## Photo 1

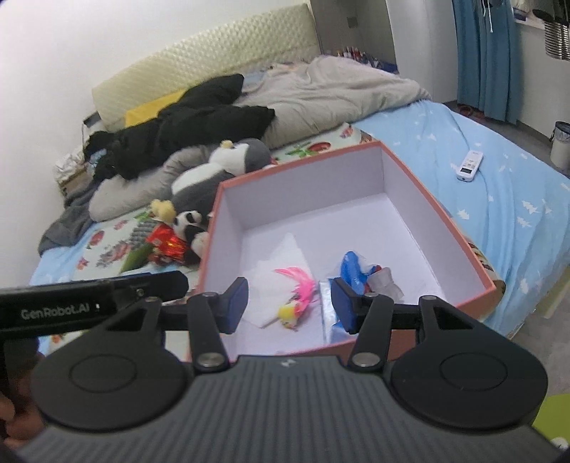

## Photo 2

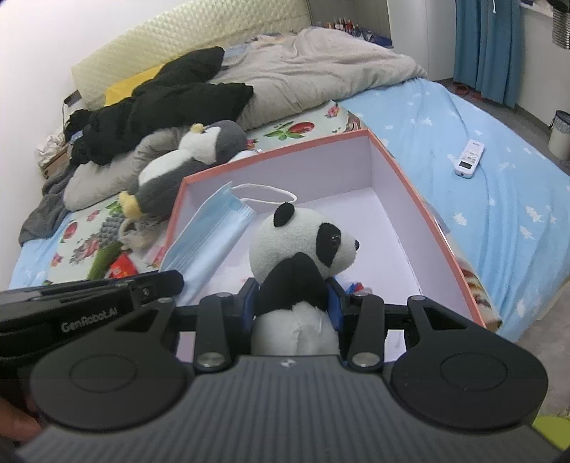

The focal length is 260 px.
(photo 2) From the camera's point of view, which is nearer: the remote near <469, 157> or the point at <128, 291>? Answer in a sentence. The nearer to the camera, of the remote near <469, 157> and the point at <128, 291>, is the point at <128, 291>.
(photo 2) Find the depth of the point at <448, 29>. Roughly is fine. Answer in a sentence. Along the camera's viewing axis, the point at <448, 29> is 1.44m out.
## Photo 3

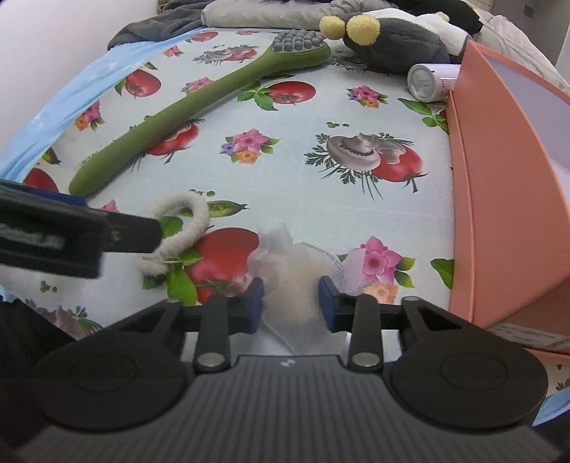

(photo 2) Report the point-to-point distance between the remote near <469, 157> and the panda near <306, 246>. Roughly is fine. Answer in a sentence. distance from the remote near <469, 157> to the panda near <306, 246> is roughly 0.50m
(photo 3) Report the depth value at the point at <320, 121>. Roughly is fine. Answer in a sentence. The point at <320, 121> lies at roughly 0.29m from the camera.
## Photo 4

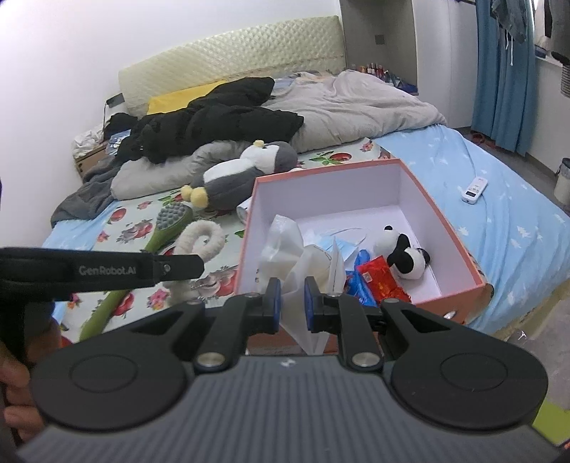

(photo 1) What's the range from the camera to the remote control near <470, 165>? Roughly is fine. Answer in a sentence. The range from the camera to the remote control near <470, 165> is 0.49m.
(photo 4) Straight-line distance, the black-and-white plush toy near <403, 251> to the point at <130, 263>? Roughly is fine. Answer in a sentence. The real-world distance between the black-and-white plush toy near <403, 251> and the point at <130, 263> is approximately 0.38m.
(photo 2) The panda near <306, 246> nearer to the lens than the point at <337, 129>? yep
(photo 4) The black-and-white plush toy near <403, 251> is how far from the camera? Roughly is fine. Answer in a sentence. Looking through the camera, the black-and-white plush toy near <403, 251> is about 0.39m away.
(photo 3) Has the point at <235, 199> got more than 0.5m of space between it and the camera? nope
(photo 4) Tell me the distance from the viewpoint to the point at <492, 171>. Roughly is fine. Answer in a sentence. The estimated depth of the point at <492, 171> from the camera is 0.63m.
